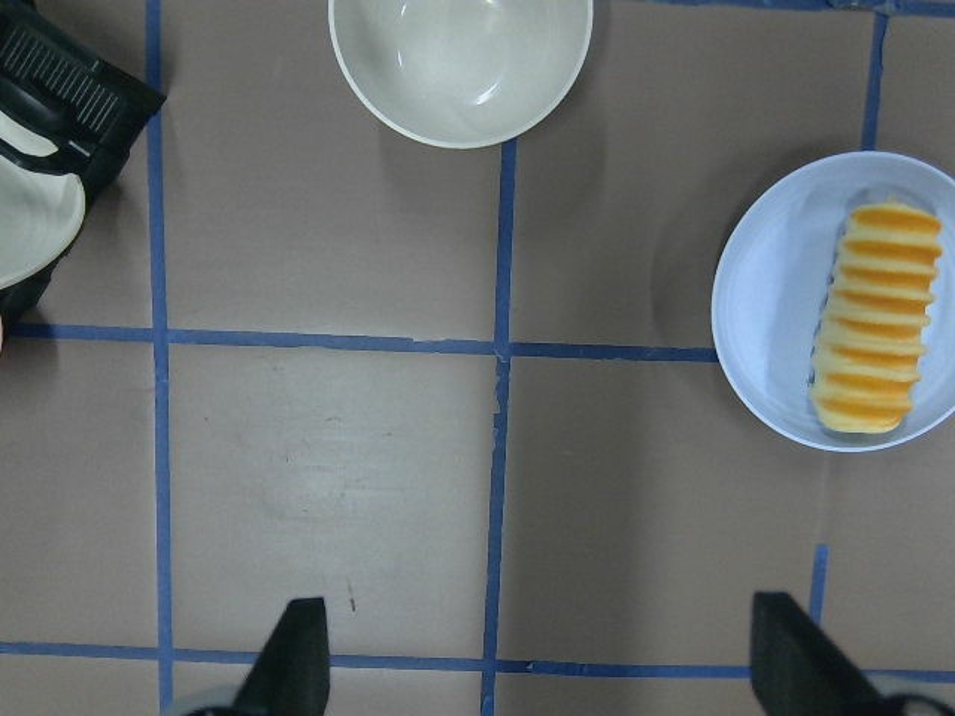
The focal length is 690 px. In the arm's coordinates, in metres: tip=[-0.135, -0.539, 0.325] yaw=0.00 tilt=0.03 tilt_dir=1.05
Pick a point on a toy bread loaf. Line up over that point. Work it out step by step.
Toy bread loaf: at (867, 351)
Spot straight below the gripper: (495, 401)
Offset right in the picture: about 0.241 m
Offset up in the picture: about 0.035 m
Picture right, in the arm's axes = (cos(yaw), sin(yaw)) = (cos(0.00), sin(0.00)) = (1.000, 0.000)
Picture up, in the arm's axes = (-sin(yaw), cos(yaw)) = (0.000, 1.000)
Move = offset right * picture right + offset up * picture up = 0.241 * (1.000, 0.000) + 0.035 * (0.000, 1.000) = (0.241, 0.035) m
Goal = tip + move = (-0.135, -0.539) + (0.241, 0.035) = (0.106, -0.504) m
Distance to move = sqrt(0.241^2 + 0.035^2) = 0.244 m
Lined up before the move (within 0.02 m)? 0.244 >= 0.02, so no
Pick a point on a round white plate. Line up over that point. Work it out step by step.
Round white plate: at (770, 287)
Spot straight below the gripper: (495, 401)
Offset right in the picture: about 0.193 m
Offset up in the picture: about 0.078 m
Picture right, in the arm's axes = (cos(yaw), sin(yaw)) = (cos(0.00), sin(0.00)) = (1.000, 0.000)
Picture up, in the arm's axes = (-sin(yaw), cos(yaw)) = (0.000, 1.000)
Move = offset right * picture right + offset up * picture up = 0.193 * (1.000, 0.000) + 0.078 * (0.000, 1.000) = (0.193, 0.078) m
Goal = tip + move = (-0.135, -0.539) + (0.193, 0.078) = (0.058, -0.461) m
Distance to move = sqrt(0.193^2 + 0.078^2) = 0.208 m
Lined up before the move (within 0.02 m)? 0.208 >= 0.02, so no
